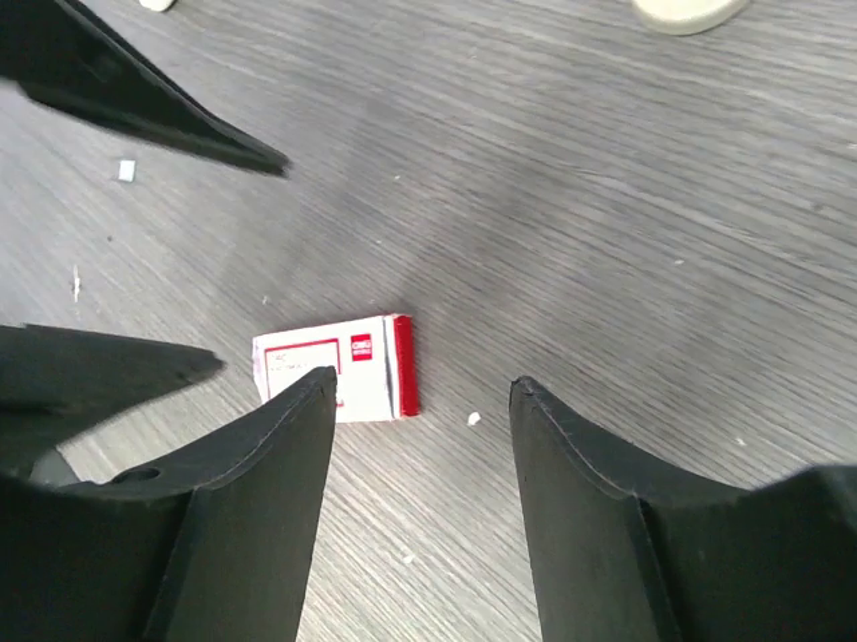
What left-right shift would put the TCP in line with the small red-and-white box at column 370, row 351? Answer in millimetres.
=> 20mm left
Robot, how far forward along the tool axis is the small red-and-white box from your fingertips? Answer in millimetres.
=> 34mm
